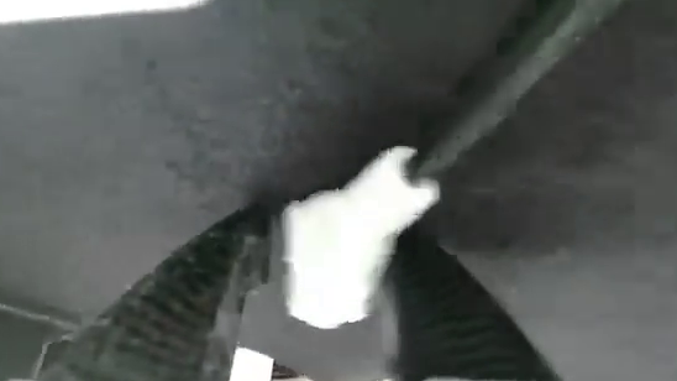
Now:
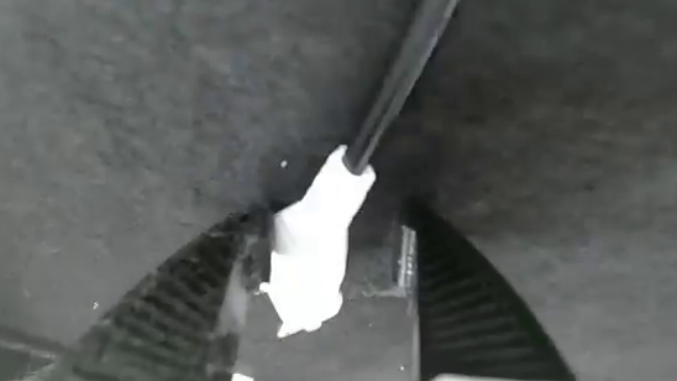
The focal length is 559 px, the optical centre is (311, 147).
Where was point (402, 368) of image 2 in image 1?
hidden
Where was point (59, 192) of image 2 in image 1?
[82, 185]
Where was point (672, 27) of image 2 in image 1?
out of view
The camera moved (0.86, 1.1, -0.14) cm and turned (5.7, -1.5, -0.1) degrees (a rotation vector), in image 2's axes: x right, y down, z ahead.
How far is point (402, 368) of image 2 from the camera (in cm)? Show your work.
Same point in image 1: hidden, so can't triangulate
Depth by eye ≈ 20.1 cm
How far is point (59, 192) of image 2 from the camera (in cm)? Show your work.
Same point in image 1: (82, 185)
Lens distortion: small
With the camera's turn undone = (82, 185) rotated by (-5.7, 1.5, 0.1) degrees = (96, 240)
Disparity in y = 240 - 192 = 48 px
Pixels from centre = 240 - 147 = 93 px
Depth = (focal length * move down - pixels from centre * move ahead) / disparity = (559 * 1.1 - 93 * (-0.14)) / 48 = (614.9 - (-13.02)) / 48 = 627.92 / 48 = 13.1 cm
